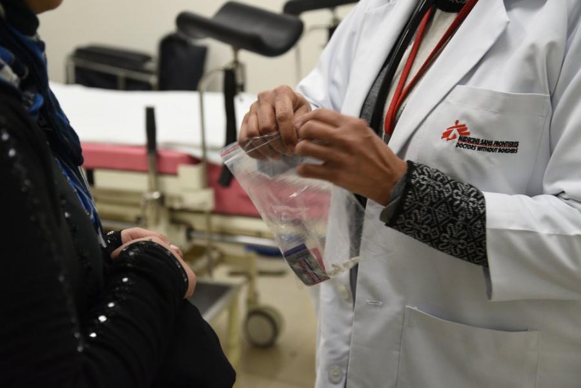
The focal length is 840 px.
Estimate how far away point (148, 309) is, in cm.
79.1
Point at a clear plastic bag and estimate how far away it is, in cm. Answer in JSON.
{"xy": [299, 208], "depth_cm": 102.1}
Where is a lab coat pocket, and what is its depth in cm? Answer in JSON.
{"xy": [486, 137], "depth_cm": 94.8}
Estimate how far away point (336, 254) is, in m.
1.037
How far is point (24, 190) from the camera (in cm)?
71.9
